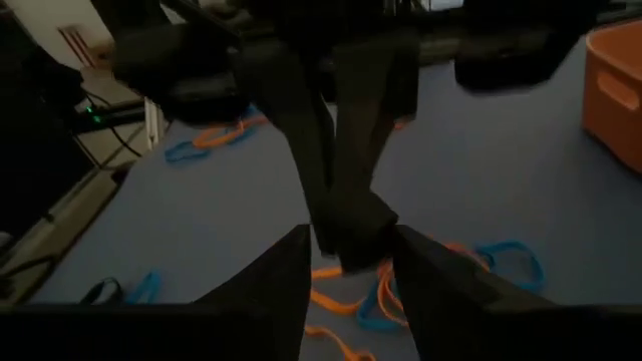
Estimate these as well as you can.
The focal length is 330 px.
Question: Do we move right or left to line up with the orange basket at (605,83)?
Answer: right

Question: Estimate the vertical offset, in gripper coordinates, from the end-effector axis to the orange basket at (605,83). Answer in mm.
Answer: up by 39 millimetres

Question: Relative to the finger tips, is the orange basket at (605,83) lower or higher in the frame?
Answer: higher

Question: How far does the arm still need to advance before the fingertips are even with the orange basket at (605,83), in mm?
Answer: 173 millimetres

